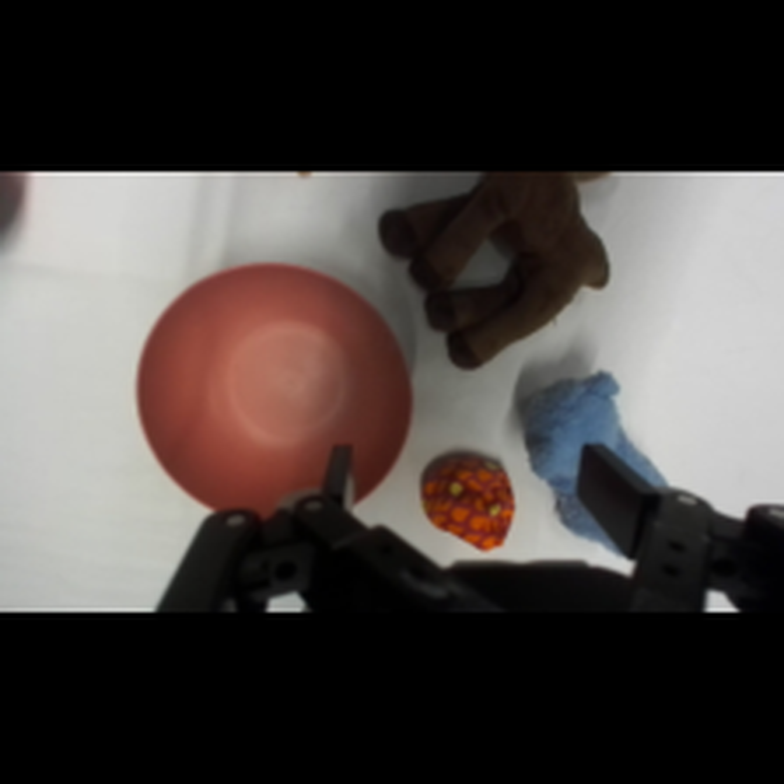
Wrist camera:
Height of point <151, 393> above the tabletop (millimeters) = 55
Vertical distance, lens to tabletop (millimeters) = 330
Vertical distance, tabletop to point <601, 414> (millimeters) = 69
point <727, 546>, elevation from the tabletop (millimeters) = 242
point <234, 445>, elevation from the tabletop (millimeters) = 18
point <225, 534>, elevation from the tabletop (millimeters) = 243
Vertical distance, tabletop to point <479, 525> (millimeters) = 56
